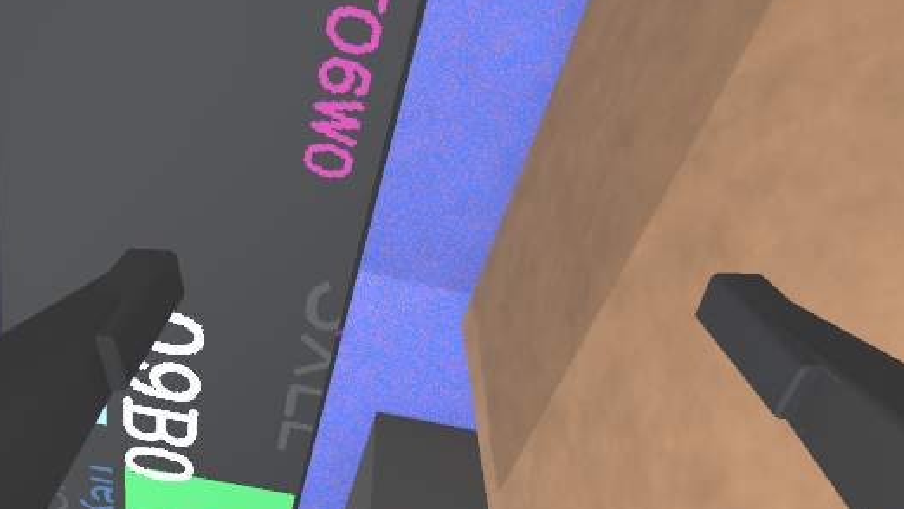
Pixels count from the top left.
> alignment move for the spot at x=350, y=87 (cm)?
left by 2.1, up by 2.3
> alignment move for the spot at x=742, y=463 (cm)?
right by 22.4, down by 25.1
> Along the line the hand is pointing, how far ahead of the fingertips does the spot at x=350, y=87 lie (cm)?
5.3
